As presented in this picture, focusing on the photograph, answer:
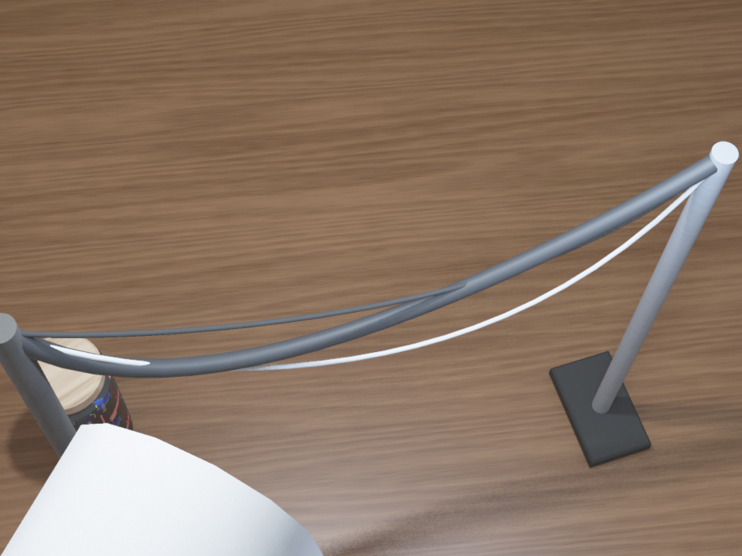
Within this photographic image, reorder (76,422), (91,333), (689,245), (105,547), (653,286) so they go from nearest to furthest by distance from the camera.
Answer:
(105,547), (91,333), (689,245), (653,286), (76,422)

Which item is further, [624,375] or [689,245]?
[624,375]

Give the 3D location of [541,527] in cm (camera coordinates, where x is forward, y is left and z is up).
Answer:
(102.8, -14.2, -20.8)

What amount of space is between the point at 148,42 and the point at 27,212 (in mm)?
223

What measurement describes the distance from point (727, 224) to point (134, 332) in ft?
2.252

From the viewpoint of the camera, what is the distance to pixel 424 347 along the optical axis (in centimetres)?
110.2

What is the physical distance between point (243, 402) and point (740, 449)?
1.415 feet

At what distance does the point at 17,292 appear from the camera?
44.13 inches

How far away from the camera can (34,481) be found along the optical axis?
1.039 m

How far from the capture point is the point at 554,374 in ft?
3.535

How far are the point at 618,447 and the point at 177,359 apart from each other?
468 mm

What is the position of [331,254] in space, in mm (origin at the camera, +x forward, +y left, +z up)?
(1145, 37, 22)

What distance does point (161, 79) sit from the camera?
48.56 inches

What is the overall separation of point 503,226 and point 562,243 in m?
0.418

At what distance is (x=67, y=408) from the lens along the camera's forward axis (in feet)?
3.027

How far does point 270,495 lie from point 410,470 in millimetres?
119

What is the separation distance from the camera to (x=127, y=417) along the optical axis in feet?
3.380

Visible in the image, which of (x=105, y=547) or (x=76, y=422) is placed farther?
(x=76, y=422)

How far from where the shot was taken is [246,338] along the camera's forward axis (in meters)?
1.103

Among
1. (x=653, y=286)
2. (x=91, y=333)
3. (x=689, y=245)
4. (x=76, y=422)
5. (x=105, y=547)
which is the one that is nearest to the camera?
(x=105, y=547)

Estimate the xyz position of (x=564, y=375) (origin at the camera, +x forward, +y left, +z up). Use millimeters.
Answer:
(1076, -169, -85)

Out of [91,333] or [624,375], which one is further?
[624,375]

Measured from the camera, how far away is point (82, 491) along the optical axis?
410mm
